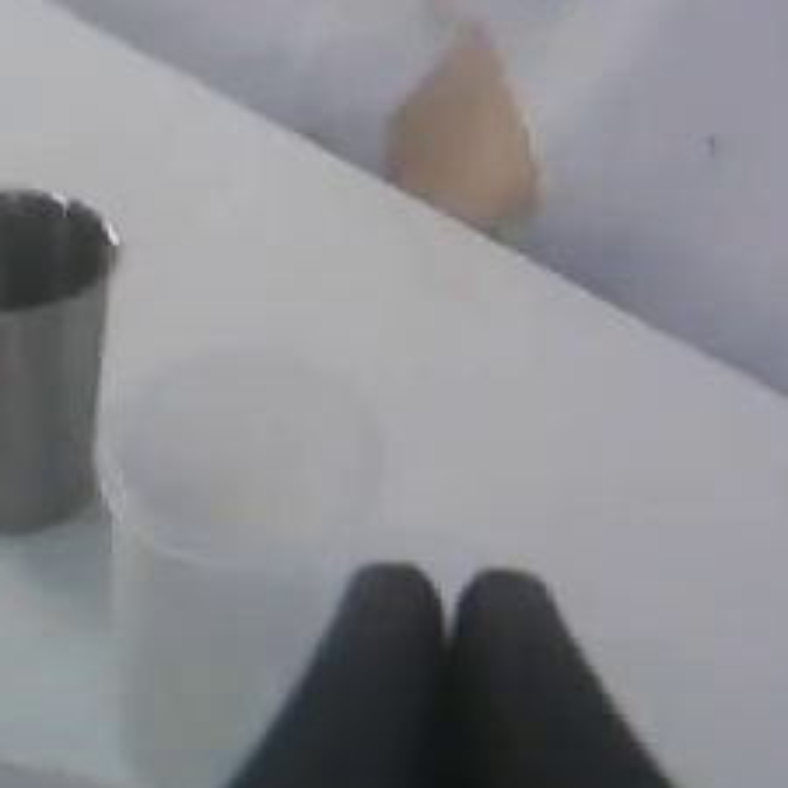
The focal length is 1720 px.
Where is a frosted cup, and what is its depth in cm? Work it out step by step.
Position in the image: (243, 453)
Edge pixels: (114, 594), (351, 572)
Size in the image = sqrt((351 - 114)^2 + (594 - 572)^2) = 238 px
Real size: about 8.3 cm
Depth = focal length * real size / size in the image = 1720 * 8.3 / 238 = 60.0 cm
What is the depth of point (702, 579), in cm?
79.1
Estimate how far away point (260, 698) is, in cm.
60.1
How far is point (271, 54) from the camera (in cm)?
107.6
